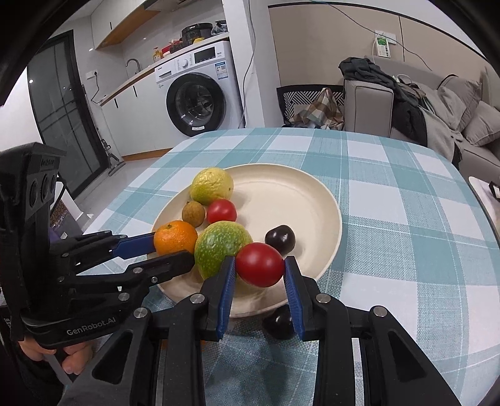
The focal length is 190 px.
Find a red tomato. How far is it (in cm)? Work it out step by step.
Pixel: (259, 264)
Opposite edges: (250, 284), (269, 245)
Span in the image = √((269 − 250)² + (284 − 245)²) = 43 px
Actual span ≈ 2.7 cm
Depth = focal length × actual span ÷ span in the image = 190 × 2.7 ÷ 43 = 11.9 cm
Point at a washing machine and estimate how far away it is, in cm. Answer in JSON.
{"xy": [198, 83], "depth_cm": 93.8}
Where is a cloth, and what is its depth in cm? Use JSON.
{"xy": [323, 114], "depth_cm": 122.6}
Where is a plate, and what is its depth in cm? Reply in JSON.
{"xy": [271, 196], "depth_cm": 23.2}
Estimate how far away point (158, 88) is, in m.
1.025
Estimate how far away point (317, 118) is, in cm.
123.0
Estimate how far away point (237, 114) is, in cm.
107.4
